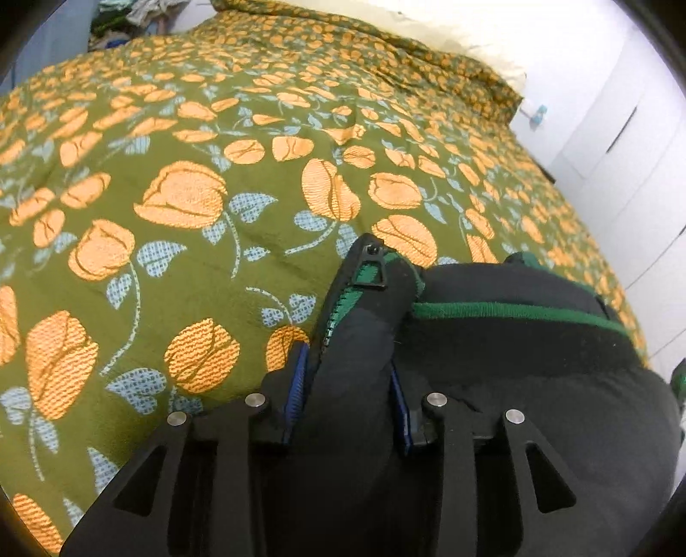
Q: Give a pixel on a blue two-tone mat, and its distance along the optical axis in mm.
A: No blue two-tone mat visible
Q: Where in the image do you see the bed, and how far from the camera (in mm)?
A: (171, 180), 112 millimeters
